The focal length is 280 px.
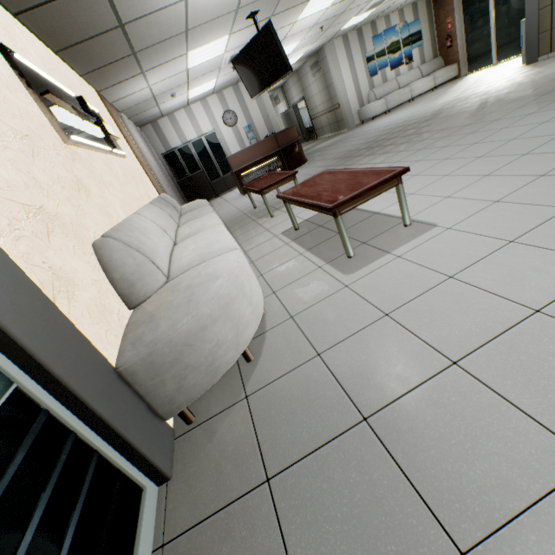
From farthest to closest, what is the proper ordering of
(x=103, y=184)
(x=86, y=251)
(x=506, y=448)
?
1. (x=103, y=184)
2. (x=86, y=251)
3. (x=506, y=448)

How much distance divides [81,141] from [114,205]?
653 millimetres

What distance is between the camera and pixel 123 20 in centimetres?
380

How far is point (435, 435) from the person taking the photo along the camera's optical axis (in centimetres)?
109

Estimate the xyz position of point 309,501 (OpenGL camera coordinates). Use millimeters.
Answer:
(123, -869, -1075)

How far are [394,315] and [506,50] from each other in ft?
46.9

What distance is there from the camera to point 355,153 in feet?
23.1

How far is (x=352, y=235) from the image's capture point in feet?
9.71

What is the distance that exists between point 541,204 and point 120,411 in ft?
9.98

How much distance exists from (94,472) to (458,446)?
1.42 meters

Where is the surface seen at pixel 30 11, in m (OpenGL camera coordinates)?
(-2.63, 2.83, -2.95)

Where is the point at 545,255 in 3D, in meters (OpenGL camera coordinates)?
(1.58, 0.13, -1.64)

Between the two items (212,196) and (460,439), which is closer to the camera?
(460,439)

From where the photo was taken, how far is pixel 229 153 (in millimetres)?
11219

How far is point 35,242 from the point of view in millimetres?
1386

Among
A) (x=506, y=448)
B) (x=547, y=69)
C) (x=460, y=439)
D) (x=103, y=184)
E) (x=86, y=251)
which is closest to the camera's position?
(x=506, y=448)

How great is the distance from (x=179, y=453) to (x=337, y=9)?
1047cm

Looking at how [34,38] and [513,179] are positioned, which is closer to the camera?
[513,179]

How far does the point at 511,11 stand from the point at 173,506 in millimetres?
15676

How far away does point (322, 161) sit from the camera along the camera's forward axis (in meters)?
8.05

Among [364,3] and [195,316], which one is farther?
[364,3]

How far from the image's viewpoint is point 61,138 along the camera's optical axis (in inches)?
95.8

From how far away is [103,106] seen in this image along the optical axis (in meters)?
5.46
